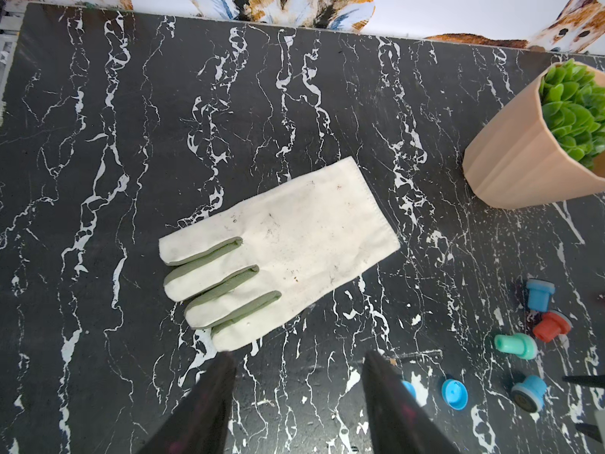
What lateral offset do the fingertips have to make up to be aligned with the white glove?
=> That's 3 centimetres left.
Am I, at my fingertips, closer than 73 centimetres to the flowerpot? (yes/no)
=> yes
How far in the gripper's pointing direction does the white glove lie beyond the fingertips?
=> Approximately 18 centimetres.
